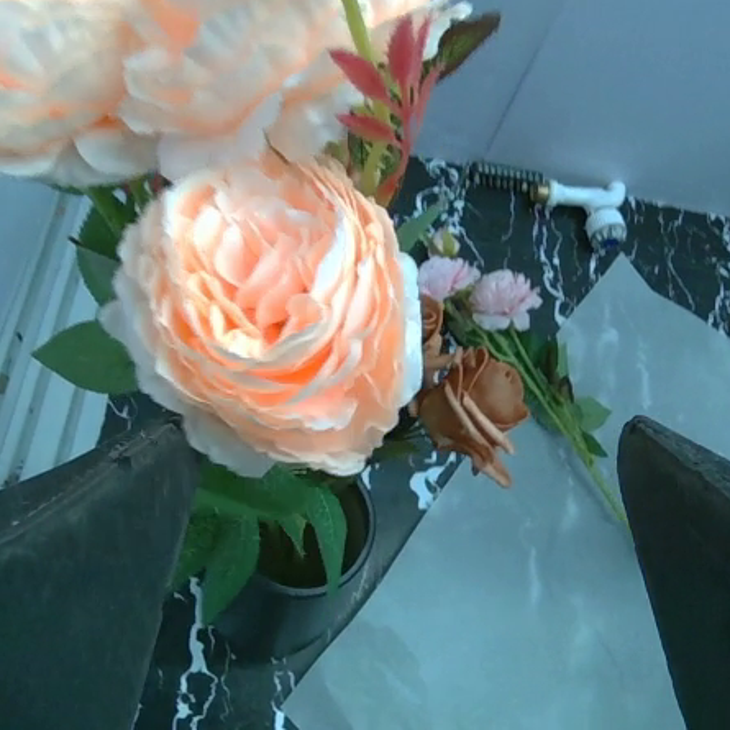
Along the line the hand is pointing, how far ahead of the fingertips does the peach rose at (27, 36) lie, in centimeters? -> Roughly 6.7 cm ahead of the tips.
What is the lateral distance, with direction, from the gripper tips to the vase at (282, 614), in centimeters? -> Probably 6.7 cm to the left.
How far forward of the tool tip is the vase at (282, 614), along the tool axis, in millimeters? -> Approx. 44 mm.
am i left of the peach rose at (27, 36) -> no
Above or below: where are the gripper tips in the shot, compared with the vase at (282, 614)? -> The gripper tips appear above the vase at (282, 614) in the shot.
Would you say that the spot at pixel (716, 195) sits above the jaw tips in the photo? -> Yes.
